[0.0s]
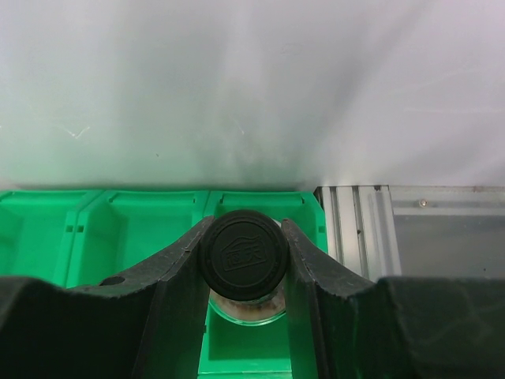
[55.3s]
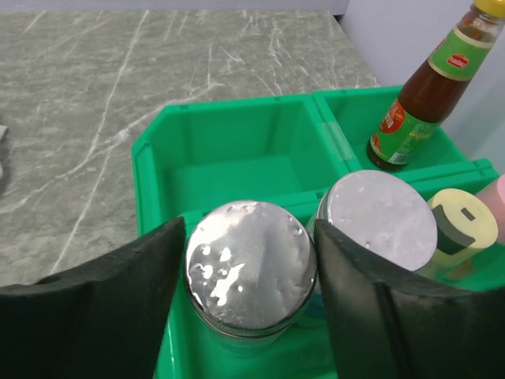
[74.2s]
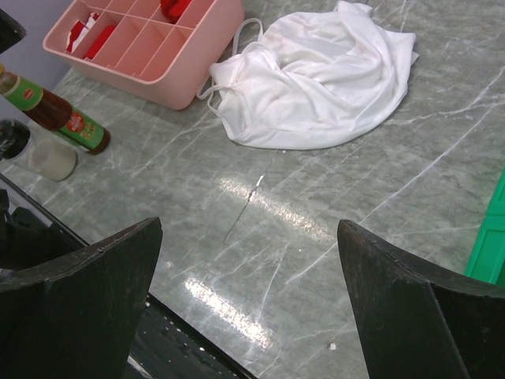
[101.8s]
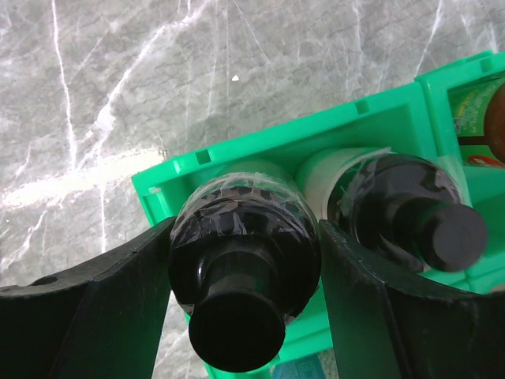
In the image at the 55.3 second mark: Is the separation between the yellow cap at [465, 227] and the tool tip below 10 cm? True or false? False
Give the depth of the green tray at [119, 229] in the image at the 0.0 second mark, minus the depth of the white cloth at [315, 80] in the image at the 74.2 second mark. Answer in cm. -6.4
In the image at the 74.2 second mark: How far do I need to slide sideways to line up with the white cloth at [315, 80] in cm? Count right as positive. 8.1
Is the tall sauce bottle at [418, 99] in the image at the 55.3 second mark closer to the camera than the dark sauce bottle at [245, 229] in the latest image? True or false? False
